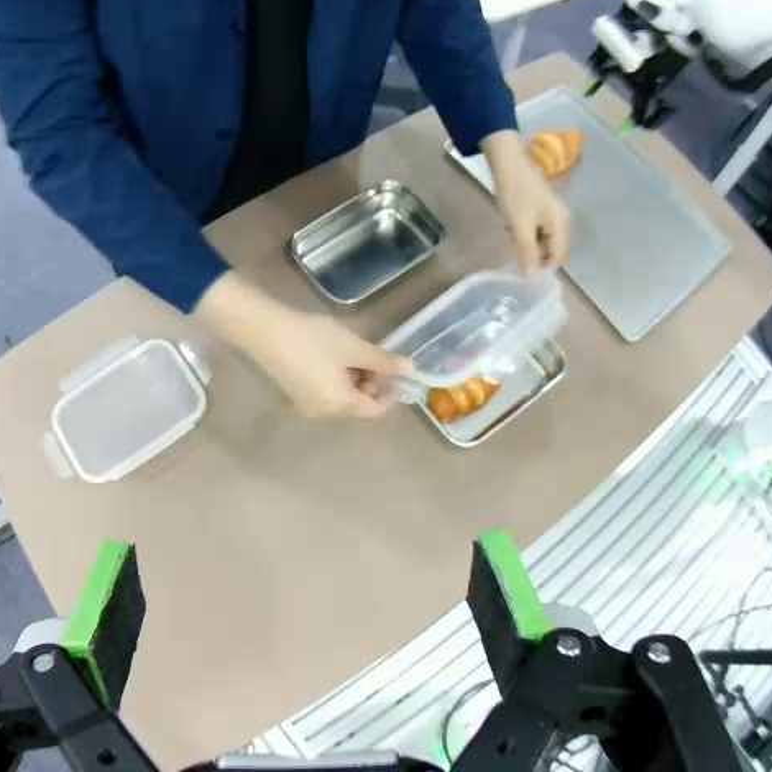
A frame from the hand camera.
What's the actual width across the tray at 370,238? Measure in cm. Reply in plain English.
From the image, the width of the tray at 370,238 is estimated at 12.1 cm.
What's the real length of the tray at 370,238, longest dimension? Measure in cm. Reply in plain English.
The actual length of the tray at 370,238 is close to 18.3 cm.
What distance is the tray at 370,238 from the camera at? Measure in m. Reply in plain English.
The estimated depth of the tray at 370,238 from the camera is 0.802 m.
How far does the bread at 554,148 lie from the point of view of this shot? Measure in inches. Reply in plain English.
From the lens, the bread at 554,148 is about 31.3 in away.
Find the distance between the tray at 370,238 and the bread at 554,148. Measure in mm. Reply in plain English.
The tray at 370,238 and the bread at 554,148 sit about 324 mm from each other.
